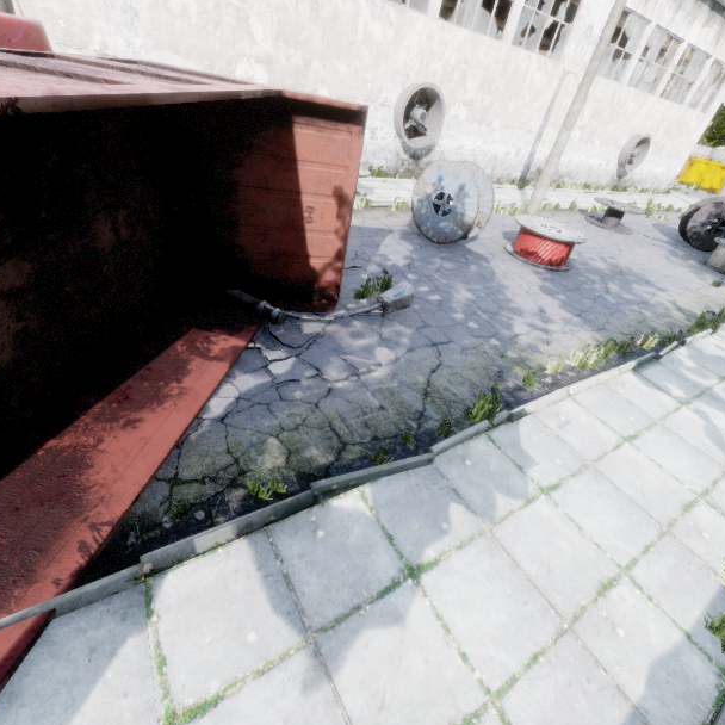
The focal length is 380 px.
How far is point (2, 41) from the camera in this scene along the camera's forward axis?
15.0ft

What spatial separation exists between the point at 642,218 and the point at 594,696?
23534 mm

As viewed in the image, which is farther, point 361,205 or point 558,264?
point 361,205

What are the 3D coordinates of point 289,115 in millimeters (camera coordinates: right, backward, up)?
(-957, -4990, 3242)

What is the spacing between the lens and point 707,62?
23.2m

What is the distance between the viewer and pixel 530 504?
4301mm

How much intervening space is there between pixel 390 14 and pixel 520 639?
1708cm

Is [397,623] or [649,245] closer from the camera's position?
[397,623]

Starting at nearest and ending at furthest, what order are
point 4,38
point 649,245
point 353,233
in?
point 4,38, point 353,233, point 649,245

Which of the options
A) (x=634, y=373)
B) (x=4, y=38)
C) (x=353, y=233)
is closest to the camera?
(x=4, y=38)

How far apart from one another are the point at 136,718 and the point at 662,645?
4206 mm

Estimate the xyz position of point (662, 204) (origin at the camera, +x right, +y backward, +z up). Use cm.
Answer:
(2033, -2544, 1071)

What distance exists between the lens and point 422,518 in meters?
3.95

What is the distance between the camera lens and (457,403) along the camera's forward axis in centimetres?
547

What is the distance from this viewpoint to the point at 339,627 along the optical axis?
3063 mm

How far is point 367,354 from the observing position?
19.8ft

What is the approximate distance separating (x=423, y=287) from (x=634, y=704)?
6.92 m

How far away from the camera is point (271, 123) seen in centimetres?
500

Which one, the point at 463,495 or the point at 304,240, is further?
the point at 304,240

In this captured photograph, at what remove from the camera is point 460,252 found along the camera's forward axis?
1061 cm

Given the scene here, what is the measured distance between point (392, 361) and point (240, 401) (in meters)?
2.39

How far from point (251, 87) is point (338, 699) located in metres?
5.52

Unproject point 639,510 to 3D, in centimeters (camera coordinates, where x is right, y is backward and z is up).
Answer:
(331, -451, -177)
